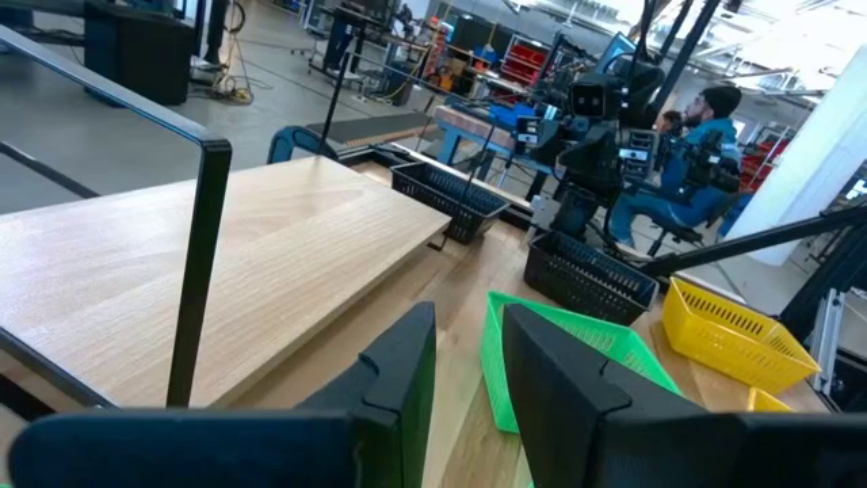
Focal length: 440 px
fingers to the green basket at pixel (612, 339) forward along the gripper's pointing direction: 10 inches
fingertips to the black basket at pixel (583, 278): 17 inches
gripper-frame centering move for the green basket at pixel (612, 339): 6 inches right, 6 inches down
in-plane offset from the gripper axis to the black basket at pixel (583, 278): 6 inches right, 6 inches down
